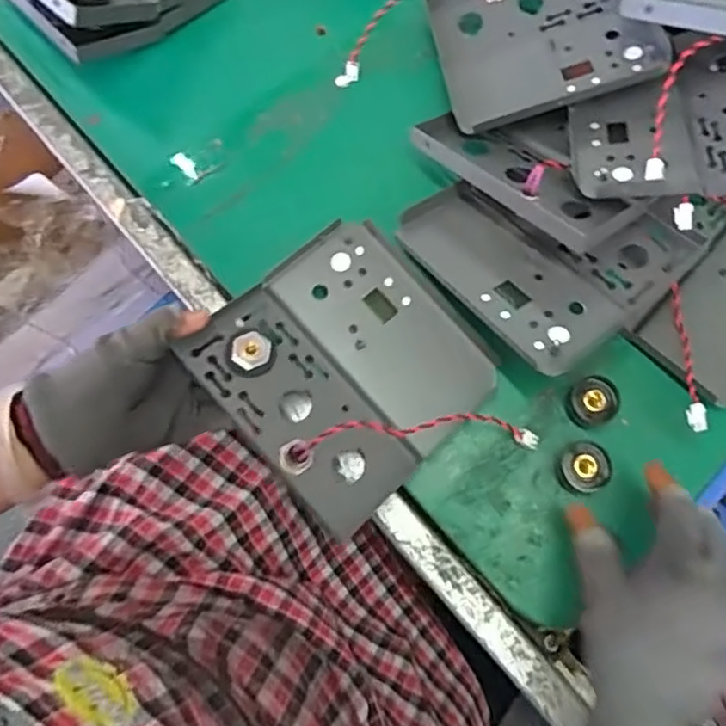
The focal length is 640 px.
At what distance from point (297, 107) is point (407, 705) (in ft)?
1.596

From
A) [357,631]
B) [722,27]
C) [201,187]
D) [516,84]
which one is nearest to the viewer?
[722,27]

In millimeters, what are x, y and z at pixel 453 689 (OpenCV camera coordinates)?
(86, 286, 616)

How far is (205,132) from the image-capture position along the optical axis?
49.9 cm

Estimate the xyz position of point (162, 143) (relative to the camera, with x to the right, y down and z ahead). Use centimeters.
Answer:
(-15.3, -17.2, 50.4)

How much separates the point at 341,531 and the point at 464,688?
0.321m

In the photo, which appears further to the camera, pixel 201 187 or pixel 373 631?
pixel 373 631

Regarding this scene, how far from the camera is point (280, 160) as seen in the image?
0.492m

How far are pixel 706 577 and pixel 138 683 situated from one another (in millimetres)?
264

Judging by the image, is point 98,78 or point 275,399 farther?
point 98,78

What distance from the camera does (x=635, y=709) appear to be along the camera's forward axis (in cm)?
29.8

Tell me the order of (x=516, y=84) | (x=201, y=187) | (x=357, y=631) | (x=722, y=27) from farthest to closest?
(x=357, y=631) → (x=201, y=187) → (x=516, y=84) → (x=722, y=27)

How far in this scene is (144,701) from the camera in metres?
0.318

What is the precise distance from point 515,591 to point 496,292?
181mm

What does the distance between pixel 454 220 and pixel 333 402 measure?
15.0 centimetres

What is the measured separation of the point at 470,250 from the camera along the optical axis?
0.423 metres

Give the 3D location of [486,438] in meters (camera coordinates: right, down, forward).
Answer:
(0.083, 0.047, 0.426)

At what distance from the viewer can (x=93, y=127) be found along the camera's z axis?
1.693 feet

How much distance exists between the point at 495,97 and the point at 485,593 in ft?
1.108

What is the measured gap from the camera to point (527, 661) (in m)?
0.397

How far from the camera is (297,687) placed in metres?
0.445

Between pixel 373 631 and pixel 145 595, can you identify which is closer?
pixel 145 595

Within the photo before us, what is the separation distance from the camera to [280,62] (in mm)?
506
